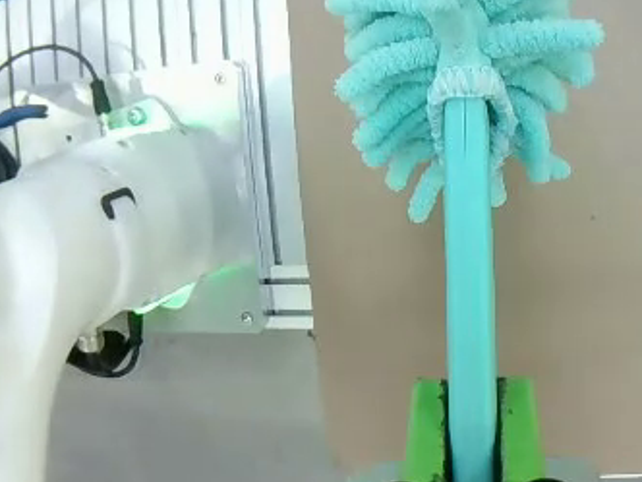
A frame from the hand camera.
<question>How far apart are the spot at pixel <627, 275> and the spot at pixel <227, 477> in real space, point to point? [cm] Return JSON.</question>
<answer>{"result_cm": 134.4}</answer>
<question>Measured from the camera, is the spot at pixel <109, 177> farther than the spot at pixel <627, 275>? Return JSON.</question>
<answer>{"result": true}</answer>
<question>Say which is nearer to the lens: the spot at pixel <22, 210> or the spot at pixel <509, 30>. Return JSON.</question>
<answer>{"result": "spot at pixel <509, 30>"}</answer>
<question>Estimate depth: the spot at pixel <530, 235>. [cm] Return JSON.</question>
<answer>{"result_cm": 41.4}</answer>
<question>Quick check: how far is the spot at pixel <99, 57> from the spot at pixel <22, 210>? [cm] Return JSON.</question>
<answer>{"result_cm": 27.1}</answer>
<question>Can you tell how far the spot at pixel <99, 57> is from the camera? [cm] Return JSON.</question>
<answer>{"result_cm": 61.0}</answer>
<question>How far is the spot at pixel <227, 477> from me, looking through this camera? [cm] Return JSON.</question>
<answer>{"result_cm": 156.8}</answer>
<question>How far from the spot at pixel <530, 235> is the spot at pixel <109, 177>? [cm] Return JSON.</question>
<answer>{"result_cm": 28.5}</answer>
